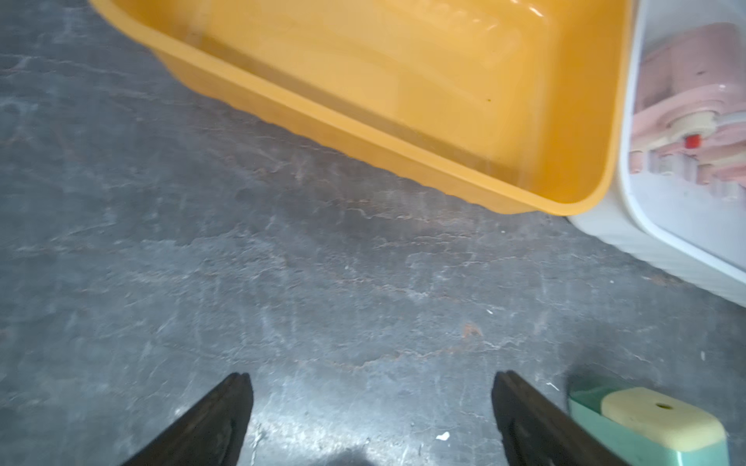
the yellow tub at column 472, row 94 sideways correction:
right 3.9 inches
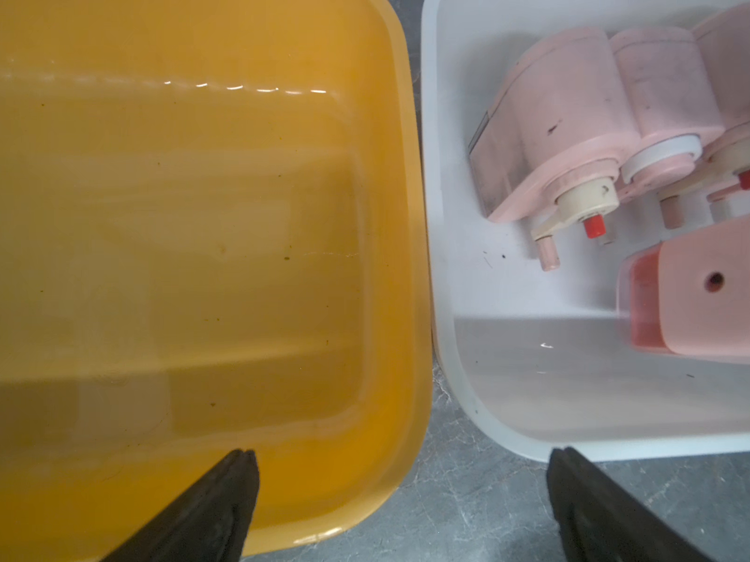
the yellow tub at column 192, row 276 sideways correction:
left 4.9 inches
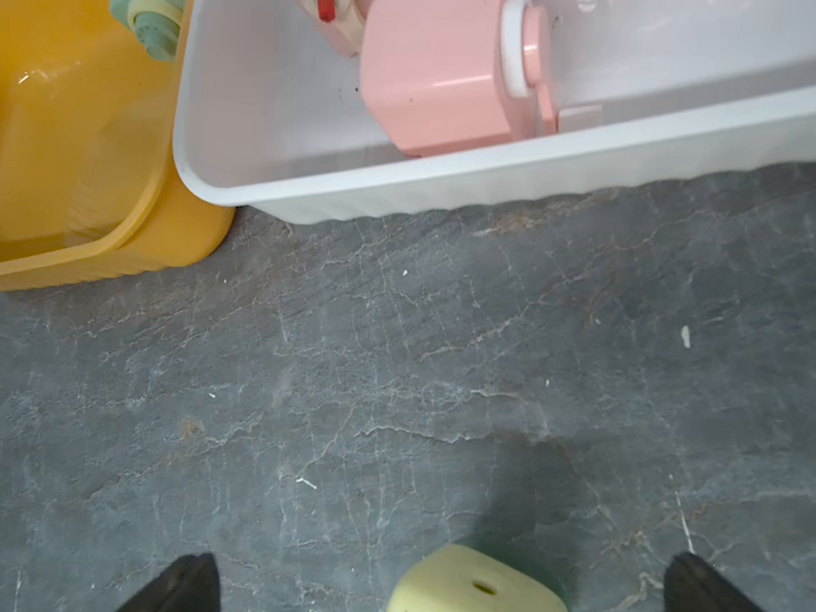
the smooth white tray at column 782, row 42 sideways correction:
right 6.0 inches
